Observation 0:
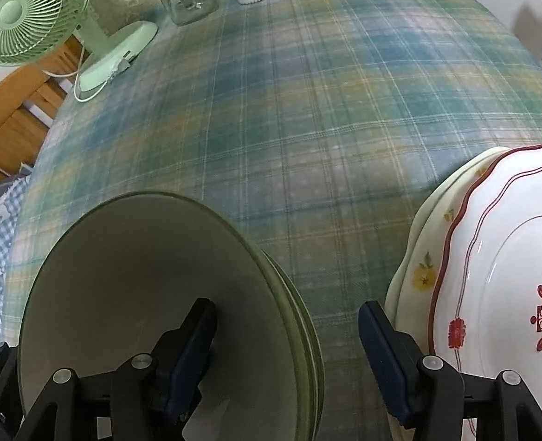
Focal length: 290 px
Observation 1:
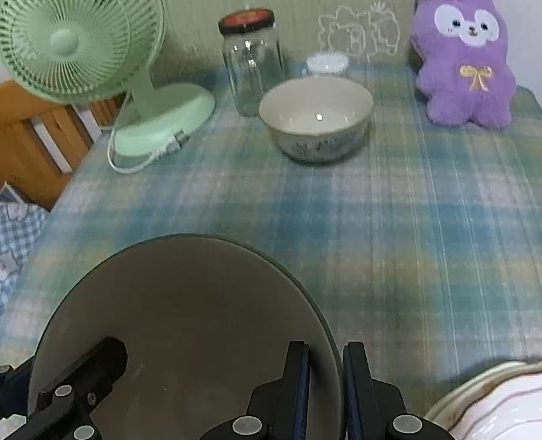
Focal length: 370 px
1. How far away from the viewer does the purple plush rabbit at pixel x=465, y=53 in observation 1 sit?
37.2 cm.
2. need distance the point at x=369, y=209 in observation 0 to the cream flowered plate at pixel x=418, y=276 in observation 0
6.8 cm.
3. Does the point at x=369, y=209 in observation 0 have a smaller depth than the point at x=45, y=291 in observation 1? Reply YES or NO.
YES.
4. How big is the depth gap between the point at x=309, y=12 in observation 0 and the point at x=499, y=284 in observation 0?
17.4 cm.
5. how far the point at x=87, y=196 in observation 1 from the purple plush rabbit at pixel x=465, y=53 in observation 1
51.9 cm.
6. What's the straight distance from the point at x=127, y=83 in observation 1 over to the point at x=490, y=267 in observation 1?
44.9 cm.
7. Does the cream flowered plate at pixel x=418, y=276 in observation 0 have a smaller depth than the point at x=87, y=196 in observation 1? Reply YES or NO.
YES.
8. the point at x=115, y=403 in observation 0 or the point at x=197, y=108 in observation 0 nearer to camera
The point at x=115, y=403 in observation 0.
